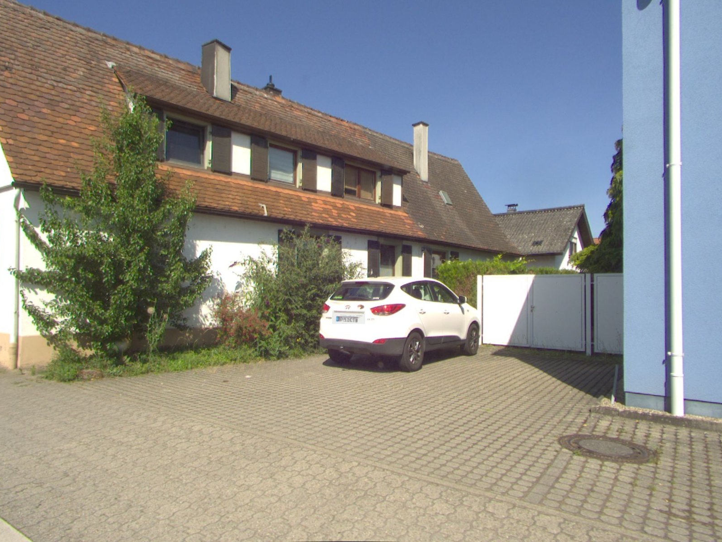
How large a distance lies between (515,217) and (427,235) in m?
14.5

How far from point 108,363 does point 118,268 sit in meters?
1.65

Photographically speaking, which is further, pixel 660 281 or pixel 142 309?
pixel 142 309

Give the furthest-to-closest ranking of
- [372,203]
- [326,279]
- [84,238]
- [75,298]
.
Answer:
1. [372,203]
2. [326,279]
3. [84,238]
4. [75,298]

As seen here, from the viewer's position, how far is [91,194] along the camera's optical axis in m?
7.61

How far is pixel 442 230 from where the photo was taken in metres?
16.7

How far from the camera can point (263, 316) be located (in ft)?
32.9

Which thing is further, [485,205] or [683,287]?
[485,205]

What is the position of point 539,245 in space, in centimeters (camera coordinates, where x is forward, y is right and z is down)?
(2355, 934, -130)

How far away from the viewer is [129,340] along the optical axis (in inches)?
318

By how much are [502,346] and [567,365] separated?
2.90m

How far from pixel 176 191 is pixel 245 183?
2.13 meters

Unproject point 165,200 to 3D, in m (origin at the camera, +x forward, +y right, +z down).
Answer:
(8.81, -3.94, -1.37)

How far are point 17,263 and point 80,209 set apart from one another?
67.0 inches

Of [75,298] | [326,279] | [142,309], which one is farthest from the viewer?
[326,279]

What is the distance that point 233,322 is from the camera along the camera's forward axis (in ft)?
29.5

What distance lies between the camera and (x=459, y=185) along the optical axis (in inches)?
815

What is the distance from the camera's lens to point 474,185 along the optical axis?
21885 millimetres

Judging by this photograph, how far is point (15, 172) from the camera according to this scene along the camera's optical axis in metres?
7.37

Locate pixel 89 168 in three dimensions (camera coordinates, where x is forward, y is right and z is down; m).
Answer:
(8.52, -5.32, -1.93)

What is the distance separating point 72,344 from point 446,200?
1461cm

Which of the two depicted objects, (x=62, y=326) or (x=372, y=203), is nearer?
(x=62, y=326)

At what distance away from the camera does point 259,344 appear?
893 cm
